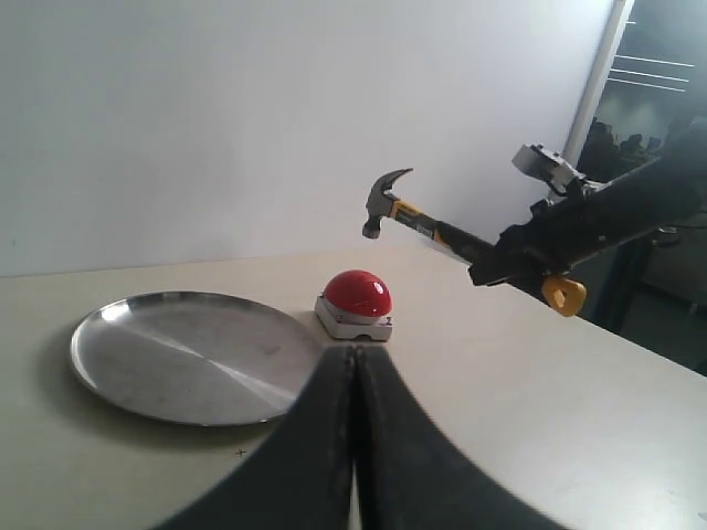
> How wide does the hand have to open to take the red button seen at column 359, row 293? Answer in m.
0.085 m
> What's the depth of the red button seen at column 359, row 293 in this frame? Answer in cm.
68.9 cm
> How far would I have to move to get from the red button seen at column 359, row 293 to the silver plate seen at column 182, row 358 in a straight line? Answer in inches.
9.0 in
